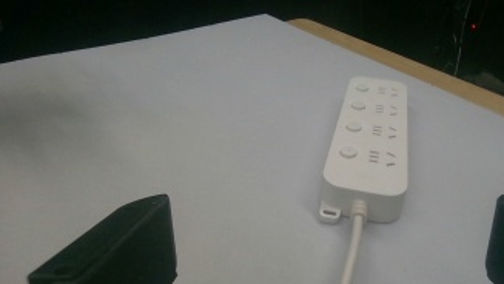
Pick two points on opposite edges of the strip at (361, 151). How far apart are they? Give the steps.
Actual span ~ 6.7 cm
Endpoints: (330, 148), (408, 157)
Span in pixels = sqrt((408 - 330)**2 + (157 - 148)**2) = 79 px
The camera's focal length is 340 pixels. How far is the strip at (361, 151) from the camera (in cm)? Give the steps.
Distance = focal length * actual span / span in pixels = 340 * 6.7 / 79 = 28.8 cm
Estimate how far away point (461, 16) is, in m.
1.829
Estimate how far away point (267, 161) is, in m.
0.328
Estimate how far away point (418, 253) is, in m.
0.251
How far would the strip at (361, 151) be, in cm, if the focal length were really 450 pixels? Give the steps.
Distance = focal length * actual span / span in pixels = 450 * 6.7 / 79 = 38.2 cm
